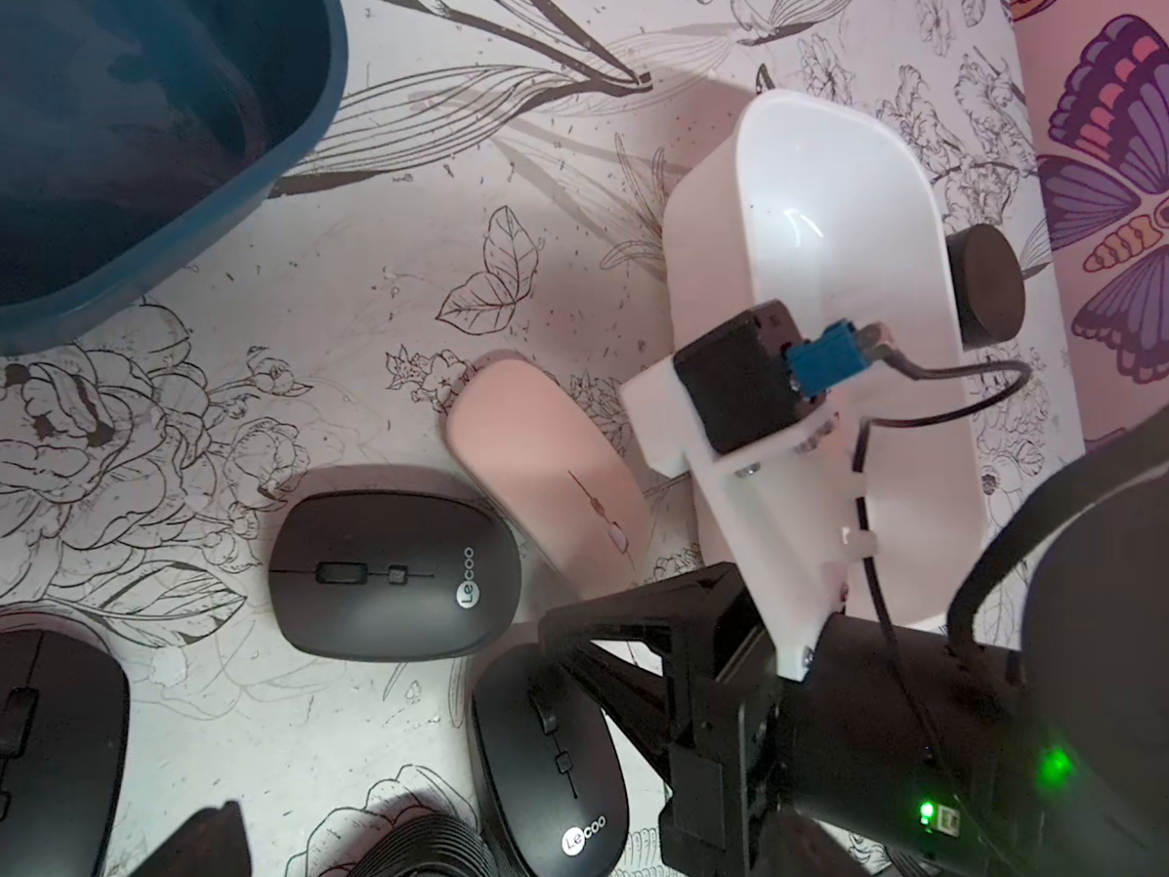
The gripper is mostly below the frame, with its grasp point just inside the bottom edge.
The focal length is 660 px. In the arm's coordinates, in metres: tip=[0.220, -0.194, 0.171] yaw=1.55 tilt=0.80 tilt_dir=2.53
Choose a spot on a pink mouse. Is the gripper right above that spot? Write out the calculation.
Pink mouse: pixel (543, 471)
Spot straight below the gripper: (283, 701)
Error right in the picture ≈ 0.103 m
Error up in the picture ≈ 0.085 m
Picture right, in the arm's axes = (cos(yaw), sin(yaw)) = (cos(1.55), sin(1.55)) = (0.021, 1.000)
Picture up, in the arm's axes = (-sin(yaw), cos(yaw)) = (-1.000, 0.021)
Move = error right × picture right + error up × picture up = 0.103 × (0.021, 1.000) + 0.085 × (-1.000, 0.021) = (-0.083, 0.105) m
Target = tip + move = (0.220, -0.194) + (-0.083, 0.105) = (0.137, -0.089) m
Distance to move = √((-0.083)² + 0.105²) = 0.134 m
Lined up (within 0.02 m)? 0.134 ≥ 0.02, so no
